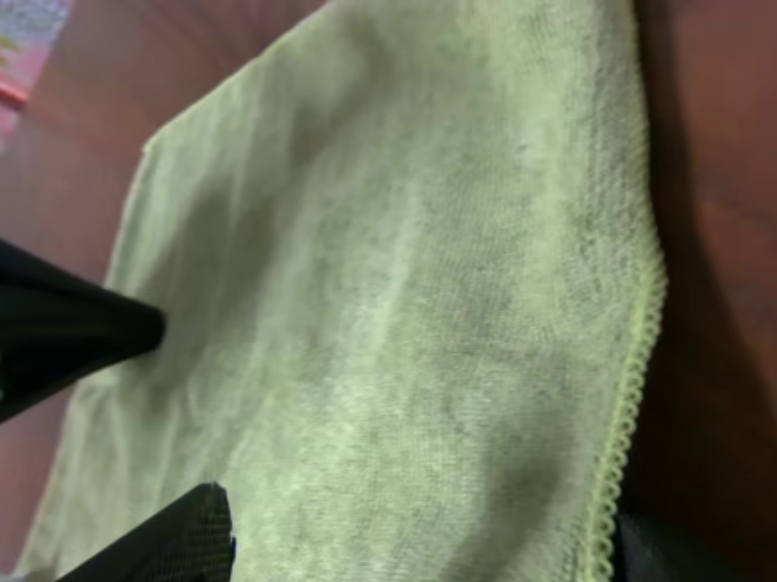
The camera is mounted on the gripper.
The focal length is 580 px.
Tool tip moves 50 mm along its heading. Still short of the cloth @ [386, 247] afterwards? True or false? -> True
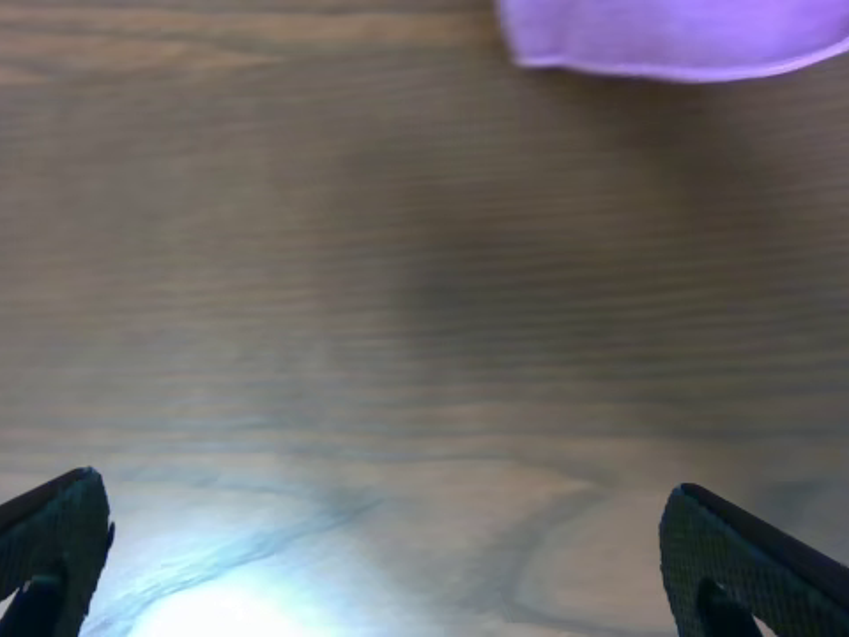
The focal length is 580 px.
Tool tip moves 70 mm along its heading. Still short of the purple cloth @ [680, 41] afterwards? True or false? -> True
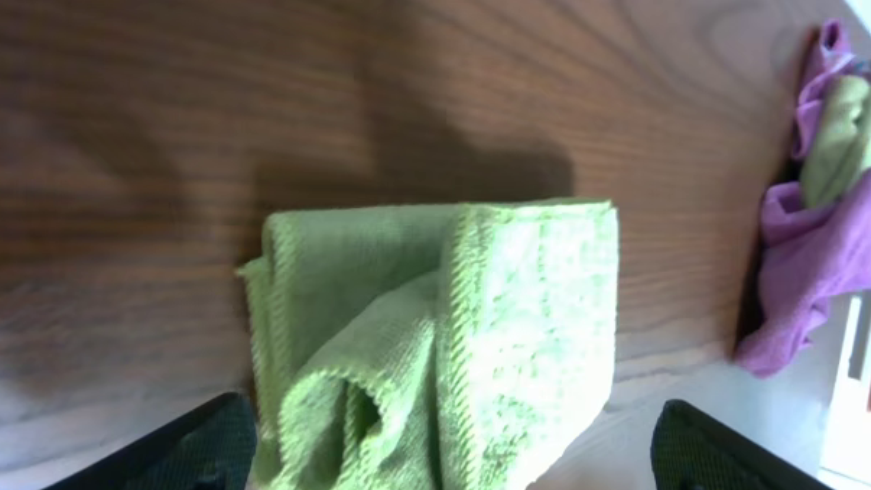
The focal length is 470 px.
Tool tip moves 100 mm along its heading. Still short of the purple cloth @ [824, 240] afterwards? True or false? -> True
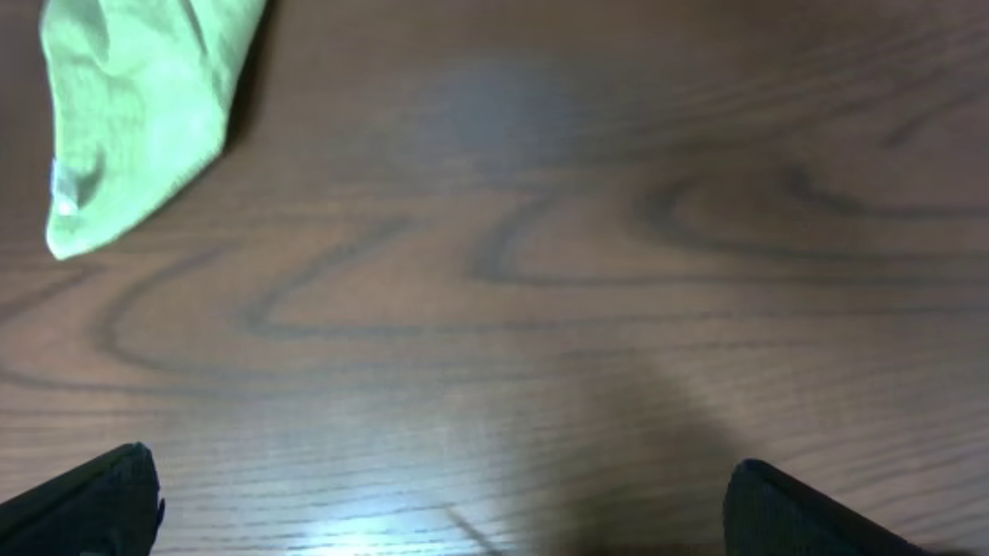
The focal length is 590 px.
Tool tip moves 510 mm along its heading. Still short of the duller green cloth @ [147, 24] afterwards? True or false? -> False
